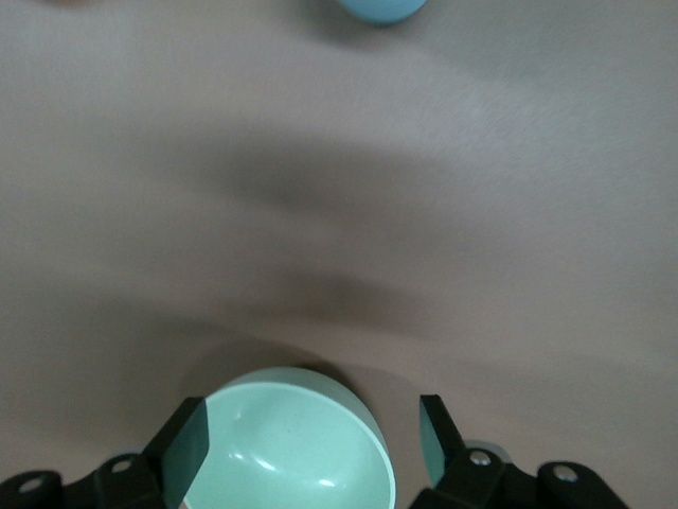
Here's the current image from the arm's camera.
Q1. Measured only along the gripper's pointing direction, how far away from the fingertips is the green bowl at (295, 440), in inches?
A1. 4.6 in.

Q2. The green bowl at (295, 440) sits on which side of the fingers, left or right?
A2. Left.

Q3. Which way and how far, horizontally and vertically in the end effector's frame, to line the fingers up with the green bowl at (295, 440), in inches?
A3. 0.8 in left and 3.3 in down.

